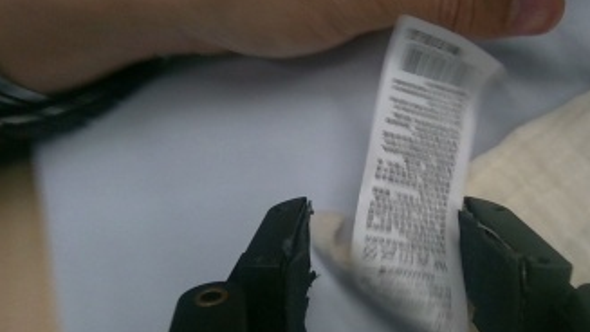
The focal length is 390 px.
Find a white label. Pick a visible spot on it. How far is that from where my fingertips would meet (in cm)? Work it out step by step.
Where the fingertips would meet: at (382, 228), depth ≈ 11.2 cm
White label: at (437, 67), depth ≈ 13.4 cm
Ahead = object depth − fingertip depth = 13.4 − 11.2 = 2.2 cm
Right of the fingertips ≈ 2.1 cm
Down from the fingertips ≈ -5.4 cm
Total distance = √(ahead² + right² + down²) = √(2.2² + 2.1² + (-5.4)²) = 6.2 cm
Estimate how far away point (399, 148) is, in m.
0.127
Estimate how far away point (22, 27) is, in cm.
12.7
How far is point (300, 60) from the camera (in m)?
0.166
